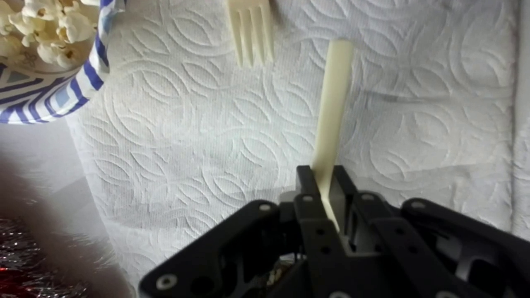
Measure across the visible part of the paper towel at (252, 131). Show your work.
Real size ≈ 27.8 cm
Endpoints: (76, 148), (512, 108)
Size in the image = √((512 − 76)² + (148 − 108)²) = 438 px
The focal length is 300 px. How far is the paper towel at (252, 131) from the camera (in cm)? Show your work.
Depth = focal length × real size / size in the image = 300 × 27.8 / 438 = 19.0 cm
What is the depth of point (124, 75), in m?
0.193
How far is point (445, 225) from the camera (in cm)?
10.9
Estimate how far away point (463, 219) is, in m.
0.111
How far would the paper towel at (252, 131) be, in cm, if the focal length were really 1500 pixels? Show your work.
Depth = focal length × real size / size in the image = 1500 × 27.8 / 438 = 95.2 cm
